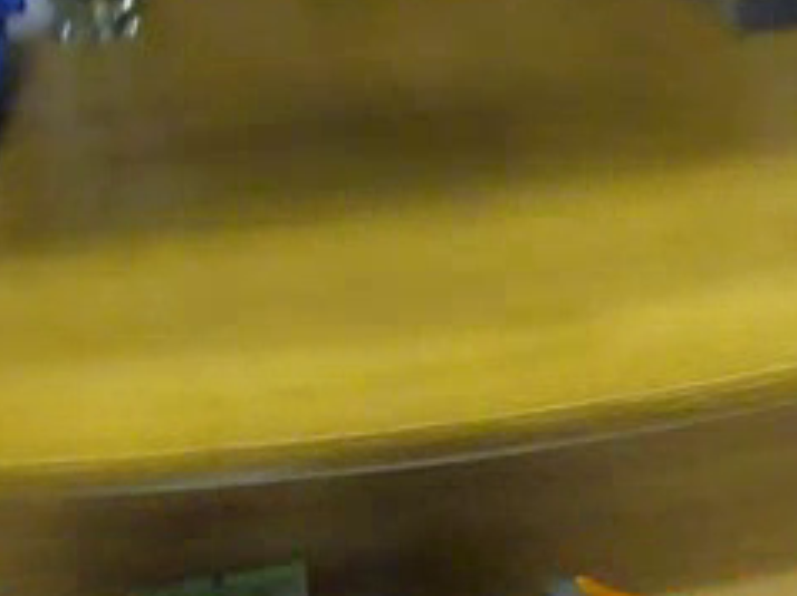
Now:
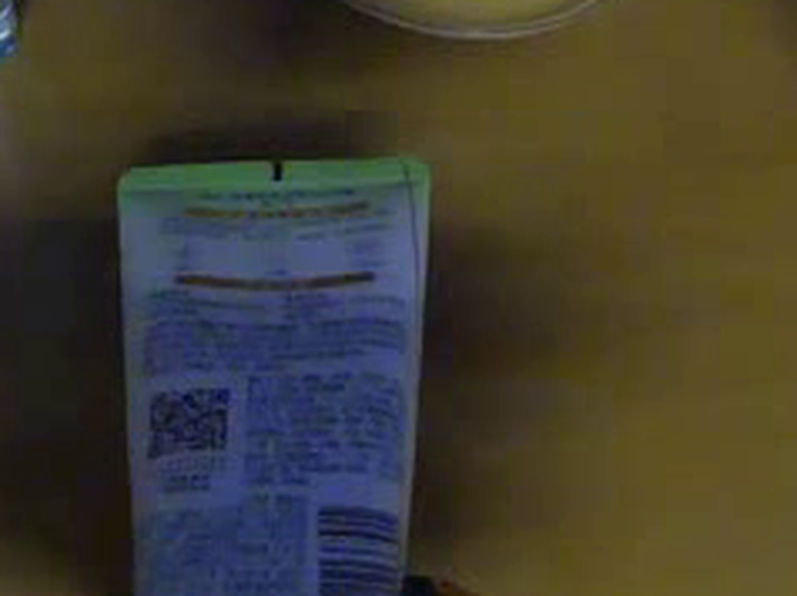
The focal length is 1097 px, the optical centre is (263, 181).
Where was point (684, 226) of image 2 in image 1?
[552, 23]
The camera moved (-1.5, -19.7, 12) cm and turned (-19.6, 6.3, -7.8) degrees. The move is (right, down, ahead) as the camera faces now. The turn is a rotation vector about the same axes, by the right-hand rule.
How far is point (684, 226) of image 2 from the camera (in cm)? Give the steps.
Match in image 1: (552, 23)
Lens distortion: too large to triangulate
Estimated depth ≈ 24.1 cm
